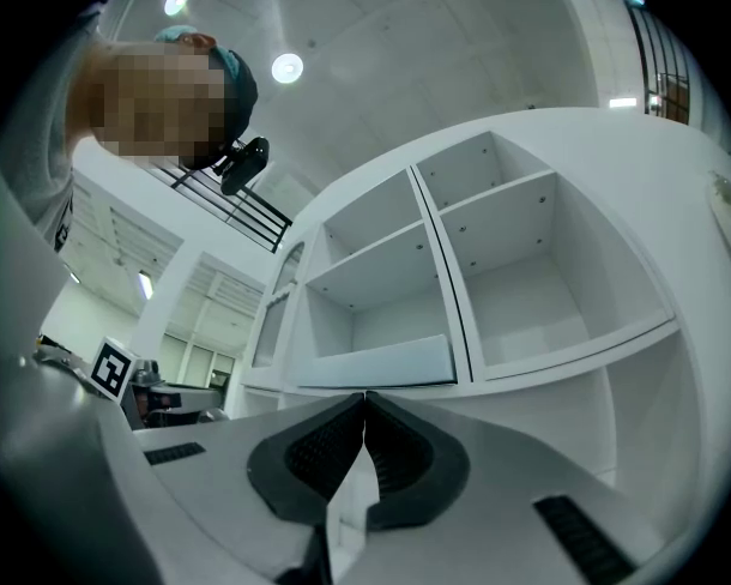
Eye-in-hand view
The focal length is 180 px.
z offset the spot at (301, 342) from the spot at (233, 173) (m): 0.252
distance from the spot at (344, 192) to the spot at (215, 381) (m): 5.694
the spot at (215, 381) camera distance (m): 3.852
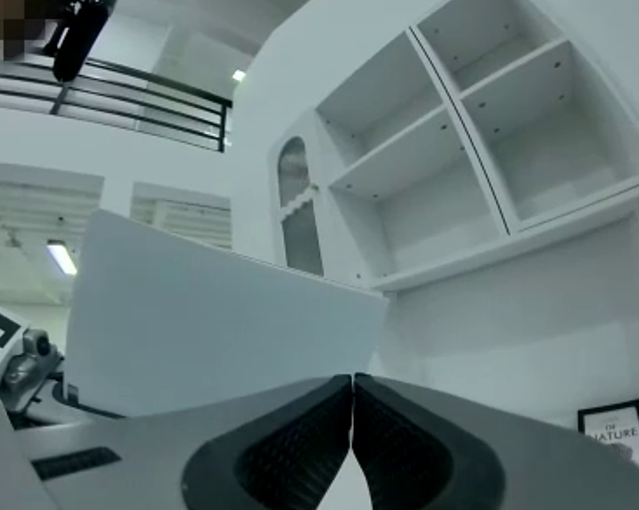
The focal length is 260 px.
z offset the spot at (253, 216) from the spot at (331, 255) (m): 1.058
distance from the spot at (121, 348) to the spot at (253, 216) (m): 1.641
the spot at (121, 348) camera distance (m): 0.175
